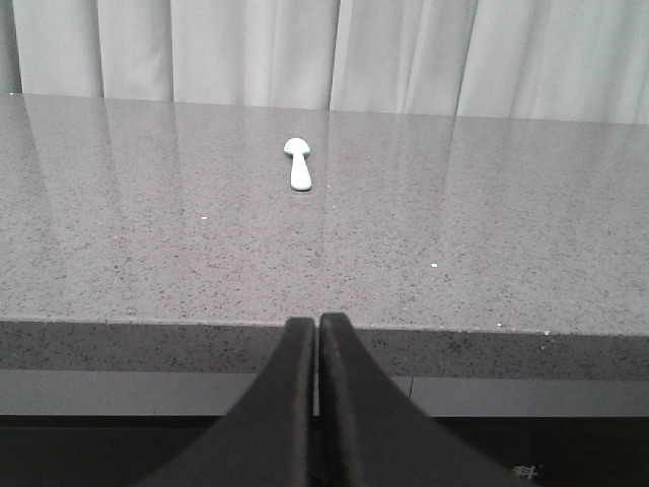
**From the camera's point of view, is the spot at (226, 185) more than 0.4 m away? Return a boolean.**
true

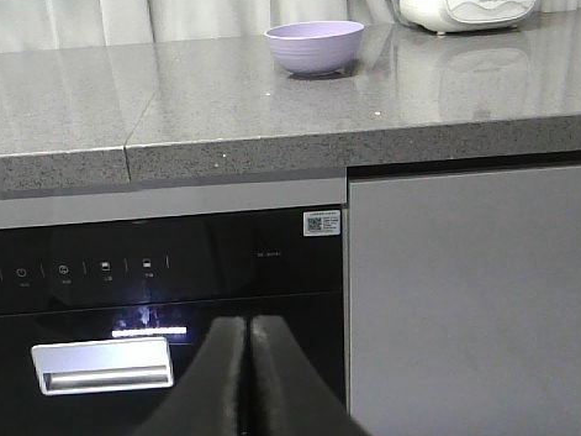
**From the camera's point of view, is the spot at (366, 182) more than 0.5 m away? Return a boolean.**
true

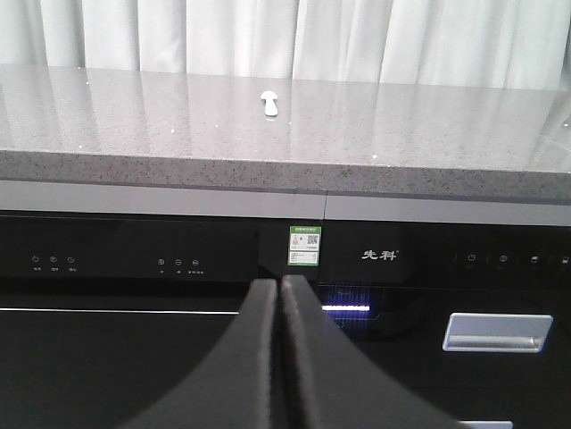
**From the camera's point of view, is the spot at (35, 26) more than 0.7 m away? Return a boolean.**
true

